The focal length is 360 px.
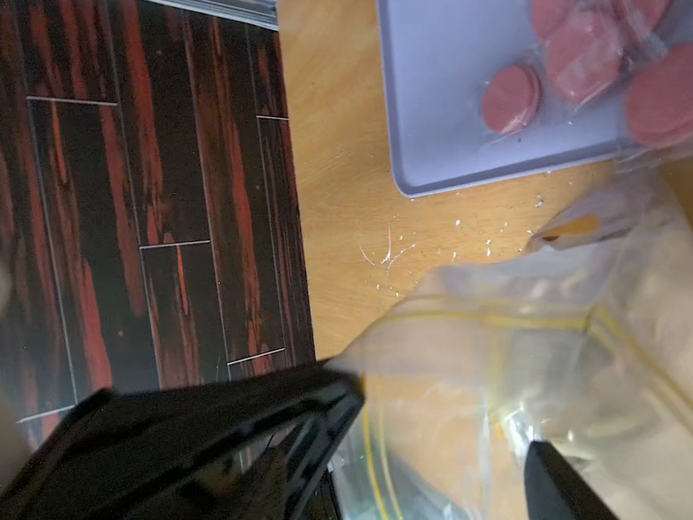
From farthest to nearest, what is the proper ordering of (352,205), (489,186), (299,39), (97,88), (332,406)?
(97,88), (299,39), (352,205), (489,186), (332,406)

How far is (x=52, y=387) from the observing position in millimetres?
666

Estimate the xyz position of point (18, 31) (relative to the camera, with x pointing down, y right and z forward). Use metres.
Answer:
(-0.331, -0.502, 0.644)

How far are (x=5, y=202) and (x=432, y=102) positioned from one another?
675 mm

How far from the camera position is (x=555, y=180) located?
0.767 feet

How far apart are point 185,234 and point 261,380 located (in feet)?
2.263

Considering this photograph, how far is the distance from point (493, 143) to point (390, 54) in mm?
176

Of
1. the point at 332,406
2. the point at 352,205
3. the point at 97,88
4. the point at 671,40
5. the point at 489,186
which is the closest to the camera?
the point at 332,406

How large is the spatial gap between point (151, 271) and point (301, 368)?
2.268ft

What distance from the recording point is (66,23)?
0.668 metres

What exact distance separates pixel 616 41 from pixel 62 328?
0.810 metres

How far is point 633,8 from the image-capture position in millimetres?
163

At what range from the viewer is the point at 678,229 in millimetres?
163

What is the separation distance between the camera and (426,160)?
35.4 cm

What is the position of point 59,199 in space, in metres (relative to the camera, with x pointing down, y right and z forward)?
(-0.092, -0.461, 0.667)

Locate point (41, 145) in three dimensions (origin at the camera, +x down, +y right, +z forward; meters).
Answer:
(-0.170, -0.479, 0.656)

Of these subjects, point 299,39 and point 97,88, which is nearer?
point 299,39

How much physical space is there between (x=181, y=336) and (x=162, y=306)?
0.210 feet

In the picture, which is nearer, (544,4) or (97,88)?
(544,4)

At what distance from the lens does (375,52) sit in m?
0.424

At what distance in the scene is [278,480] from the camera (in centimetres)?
9.6

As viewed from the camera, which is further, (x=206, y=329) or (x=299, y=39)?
(x=206, y=329)

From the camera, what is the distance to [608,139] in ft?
0.646
